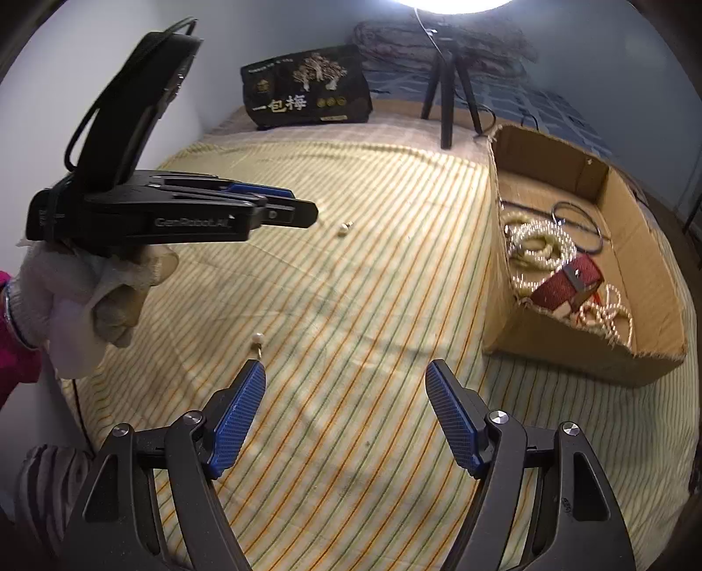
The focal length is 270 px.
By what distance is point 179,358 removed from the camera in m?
0.182

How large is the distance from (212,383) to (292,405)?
6.4cm

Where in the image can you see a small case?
(565,286)

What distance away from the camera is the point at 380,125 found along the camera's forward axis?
0.385 metres

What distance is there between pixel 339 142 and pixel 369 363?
32.7cm

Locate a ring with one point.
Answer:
(578, 226)

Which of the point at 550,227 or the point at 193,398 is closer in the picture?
the point at 193,398

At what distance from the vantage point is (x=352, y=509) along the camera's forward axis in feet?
0.374

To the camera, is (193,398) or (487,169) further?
(487,169)

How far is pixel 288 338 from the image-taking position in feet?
0.597

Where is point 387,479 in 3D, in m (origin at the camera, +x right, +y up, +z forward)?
(0.023, -0.102, 0.121)

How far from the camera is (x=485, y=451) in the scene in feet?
0.203

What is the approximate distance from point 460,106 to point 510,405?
2.099 feet

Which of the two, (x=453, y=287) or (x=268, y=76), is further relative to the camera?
(x=268, y=76)

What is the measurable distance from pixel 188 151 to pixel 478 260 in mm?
555

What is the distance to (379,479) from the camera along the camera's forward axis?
122 millimetres

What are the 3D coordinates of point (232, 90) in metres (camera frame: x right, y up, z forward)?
(-0.296, 0.528, 0.515)

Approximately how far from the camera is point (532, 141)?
221mm

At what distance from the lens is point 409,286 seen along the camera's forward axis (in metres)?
0.192
